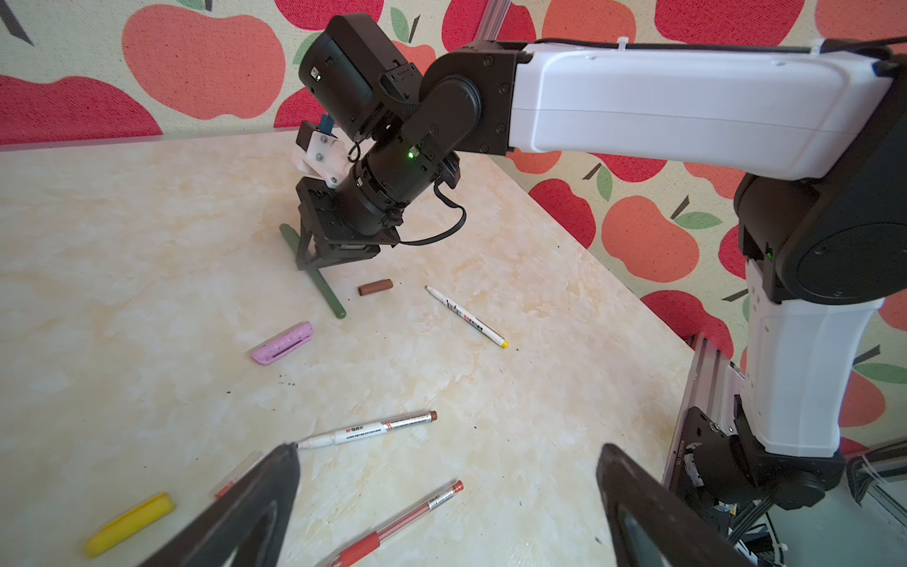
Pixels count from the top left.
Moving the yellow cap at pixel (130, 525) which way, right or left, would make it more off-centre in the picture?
left
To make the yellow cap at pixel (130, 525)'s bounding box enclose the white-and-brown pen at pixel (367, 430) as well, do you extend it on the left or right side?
right
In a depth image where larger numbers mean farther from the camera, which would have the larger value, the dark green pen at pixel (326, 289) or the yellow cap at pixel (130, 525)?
the dark green pen
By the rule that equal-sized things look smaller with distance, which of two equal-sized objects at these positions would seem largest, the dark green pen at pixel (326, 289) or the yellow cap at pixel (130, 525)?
the yellow cap
